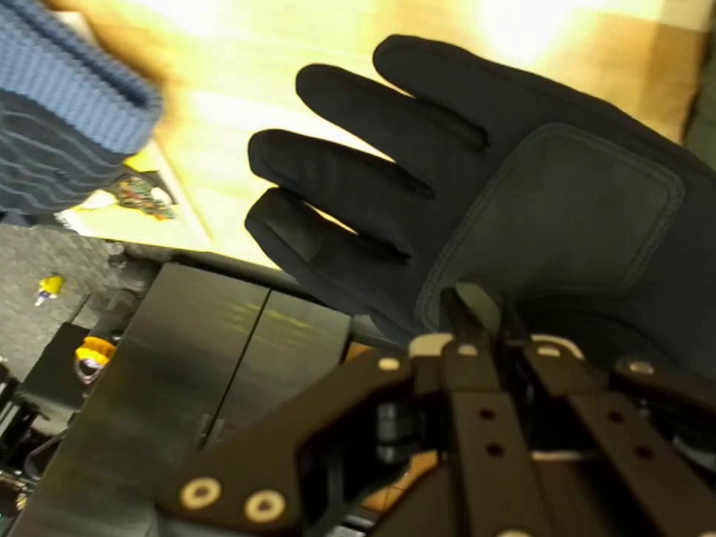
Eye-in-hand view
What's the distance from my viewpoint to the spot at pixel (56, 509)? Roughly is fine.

205 centimeters

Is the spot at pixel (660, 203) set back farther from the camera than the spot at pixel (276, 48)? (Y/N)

N

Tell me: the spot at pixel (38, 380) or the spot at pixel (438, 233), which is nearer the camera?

the spot at pixel (438, 233)

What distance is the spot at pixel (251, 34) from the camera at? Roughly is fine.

32 centimeters

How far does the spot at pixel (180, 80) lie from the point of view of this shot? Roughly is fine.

37 centimeters

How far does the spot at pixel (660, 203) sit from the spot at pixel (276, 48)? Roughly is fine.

24 centimeters

